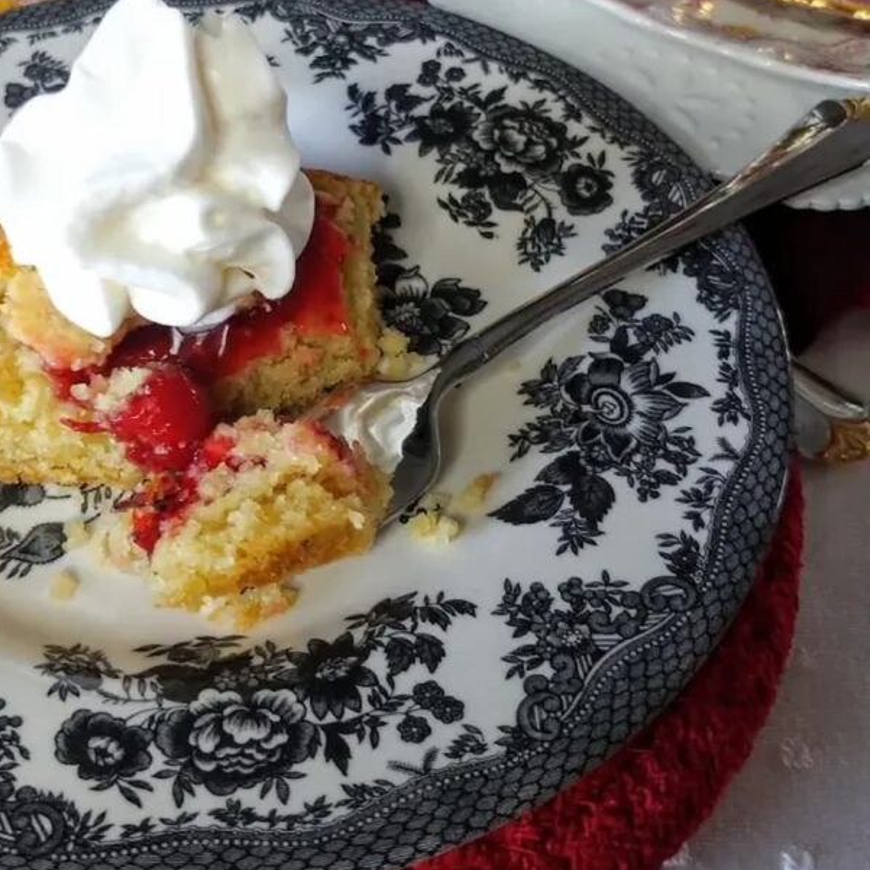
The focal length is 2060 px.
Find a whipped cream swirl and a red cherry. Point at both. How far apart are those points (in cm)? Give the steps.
Whipped cream swirl: pixel (154, 175), depth ≈ 36.8 cm
Red cherry: pixel (164, 420), depth ≈ 37.2 cm
Gap across the image ≈ 4.4 cm
Depth gap = 37.2 - 36.8 = 0.4 cm
Total distance = sqrt(gap across the image^2 + depth gap^2) = sqrt(4.4^2 + 0.4^2) = 4.4 cm
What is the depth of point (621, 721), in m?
0.325
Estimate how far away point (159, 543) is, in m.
0.359
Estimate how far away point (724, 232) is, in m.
0.390
